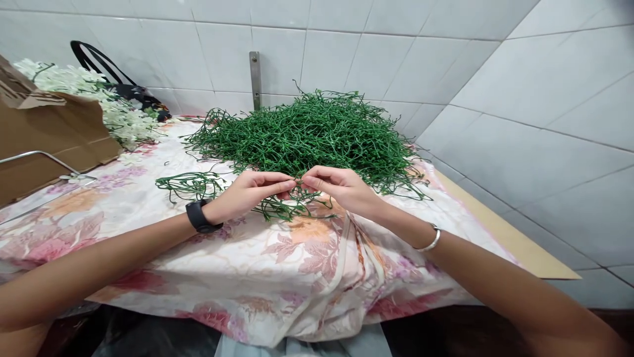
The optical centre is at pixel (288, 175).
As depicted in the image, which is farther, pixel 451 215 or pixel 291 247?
pixel 451 215

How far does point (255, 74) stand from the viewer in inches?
19.85

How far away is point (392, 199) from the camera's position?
0.945 ft

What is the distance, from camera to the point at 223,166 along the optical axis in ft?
1.176

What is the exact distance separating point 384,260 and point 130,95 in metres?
0.790

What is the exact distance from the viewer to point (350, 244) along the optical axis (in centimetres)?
21.0

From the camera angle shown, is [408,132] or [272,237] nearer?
[272,237]

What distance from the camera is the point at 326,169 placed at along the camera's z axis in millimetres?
200

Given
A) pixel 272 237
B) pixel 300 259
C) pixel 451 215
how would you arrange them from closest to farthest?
pixel 300 259
pixel 272 237
pixel 451 215

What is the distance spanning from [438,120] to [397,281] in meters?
0.751

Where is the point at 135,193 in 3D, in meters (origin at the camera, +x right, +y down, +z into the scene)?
(-0.269, 0.041, 0.275)

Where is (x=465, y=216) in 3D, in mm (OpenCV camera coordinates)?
(298, 89, 262)

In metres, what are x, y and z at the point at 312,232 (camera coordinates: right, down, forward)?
(0.034, 0.105, 0.220)

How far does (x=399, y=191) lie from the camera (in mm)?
309

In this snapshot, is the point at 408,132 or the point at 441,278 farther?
the point at 408,132

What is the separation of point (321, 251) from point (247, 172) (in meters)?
0.163

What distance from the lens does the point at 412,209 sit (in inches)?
10.52

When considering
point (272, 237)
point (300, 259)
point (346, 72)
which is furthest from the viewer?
point (346, 72)

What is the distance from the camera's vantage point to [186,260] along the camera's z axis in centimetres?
18.8

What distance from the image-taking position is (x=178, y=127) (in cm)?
53.5

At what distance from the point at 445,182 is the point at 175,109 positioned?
0.913 m

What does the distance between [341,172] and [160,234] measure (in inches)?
8.59

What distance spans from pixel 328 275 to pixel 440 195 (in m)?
0.290
